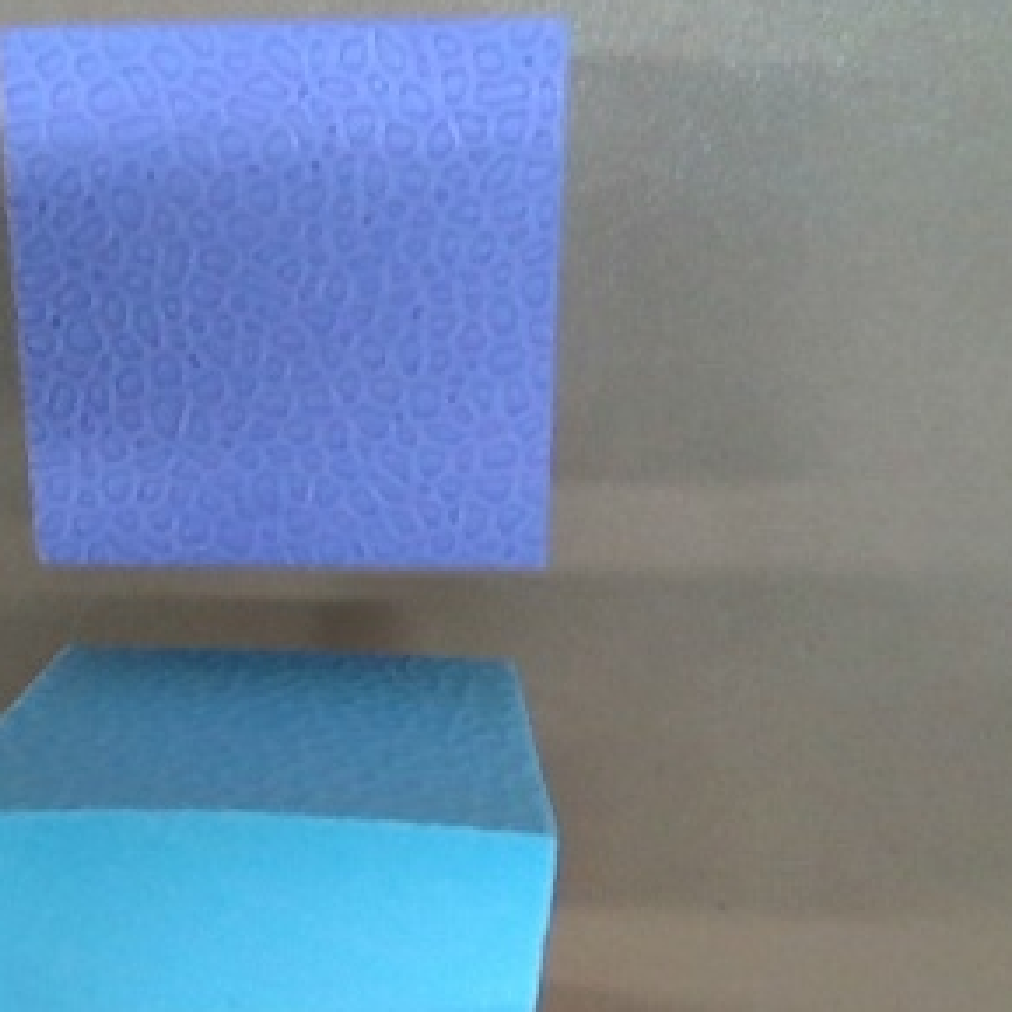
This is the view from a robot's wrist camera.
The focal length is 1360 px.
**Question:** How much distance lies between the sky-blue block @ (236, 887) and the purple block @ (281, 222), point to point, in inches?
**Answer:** 2.7 in

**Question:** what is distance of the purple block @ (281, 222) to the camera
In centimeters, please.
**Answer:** 14.0 cm

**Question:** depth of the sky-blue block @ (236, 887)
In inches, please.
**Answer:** 5.0 in

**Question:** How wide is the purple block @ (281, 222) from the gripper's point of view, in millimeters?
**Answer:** 58 mm

